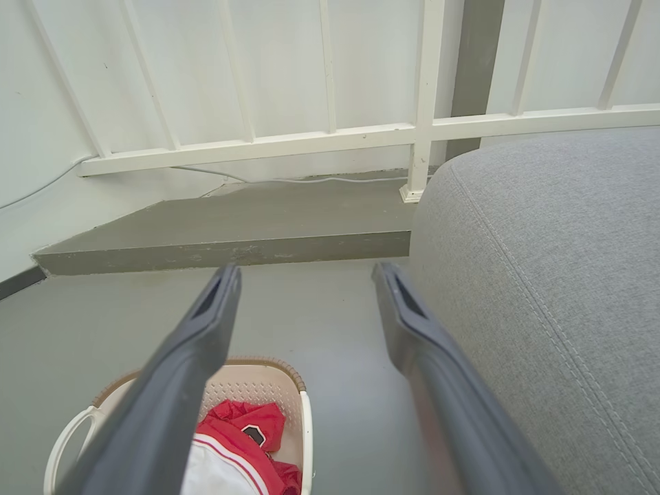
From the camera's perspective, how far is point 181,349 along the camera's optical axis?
70 millimetres

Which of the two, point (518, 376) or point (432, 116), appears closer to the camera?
point (518, 376)

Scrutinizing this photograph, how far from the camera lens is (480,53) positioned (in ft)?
2.834

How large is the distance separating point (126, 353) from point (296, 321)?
0.345 m

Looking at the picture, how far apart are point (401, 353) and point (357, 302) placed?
2.038 ft

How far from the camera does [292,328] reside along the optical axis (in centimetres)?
65.6

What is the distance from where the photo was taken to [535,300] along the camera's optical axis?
0.891 feet

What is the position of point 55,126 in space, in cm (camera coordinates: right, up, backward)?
(-65.6, 29.2, -72.8)

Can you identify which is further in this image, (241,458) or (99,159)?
(99,159)

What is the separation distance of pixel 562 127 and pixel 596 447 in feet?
2.538

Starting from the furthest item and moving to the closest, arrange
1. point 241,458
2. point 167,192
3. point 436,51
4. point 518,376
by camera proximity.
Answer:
1. point 167,192
2. point 436,51
3. point 241,458
4. point 518,376

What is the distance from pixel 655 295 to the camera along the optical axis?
23.4 cm

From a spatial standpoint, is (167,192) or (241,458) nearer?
(241,458)

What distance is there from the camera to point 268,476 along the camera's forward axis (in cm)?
40.0

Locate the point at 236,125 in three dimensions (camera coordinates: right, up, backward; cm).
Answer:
(-27.8, 36.4, -97.6)

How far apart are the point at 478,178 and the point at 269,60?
71.3cm

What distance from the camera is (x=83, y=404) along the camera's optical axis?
545 millimetres

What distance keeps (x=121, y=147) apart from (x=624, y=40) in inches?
45.74

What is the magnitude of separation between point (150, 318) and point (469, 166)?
2.209ft

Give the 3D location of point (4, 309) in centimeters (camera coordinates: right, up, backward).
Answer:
(-82.0, -15.7, -75.0)

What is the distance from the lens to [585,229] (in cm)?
29.7

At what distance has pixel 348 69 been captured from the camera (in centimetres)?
90.4

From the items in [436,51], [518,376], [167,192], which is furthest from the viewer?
[167,192]
